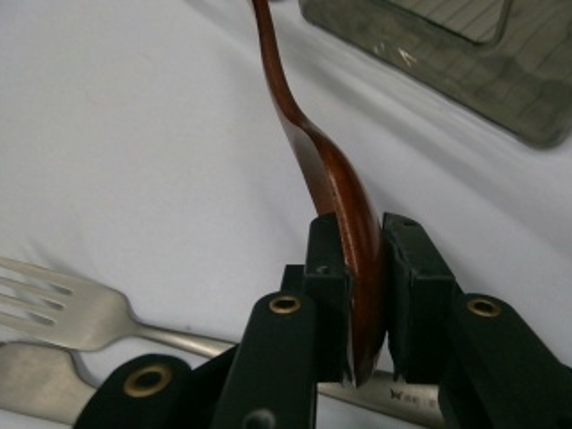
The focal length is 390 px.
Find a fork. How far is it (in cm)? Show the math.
Location: (83, 317)
Endpoints: (75, 350), (94, 282)
Apparent size = sqrt((94 - 75)**2 + (350 - 282)**2) = 71 px
True size ~ 2.4 cm
Distance = focal length * true size / apparent size = 390 * 2.4 / 71 = 13.2 cm
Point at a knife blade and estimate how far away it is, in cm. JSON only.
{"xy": [18, 378], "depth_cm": 13.1}
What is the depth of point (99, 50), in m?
0.224
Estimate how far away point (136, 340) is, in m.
0.131
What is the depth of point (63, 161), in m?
0.183
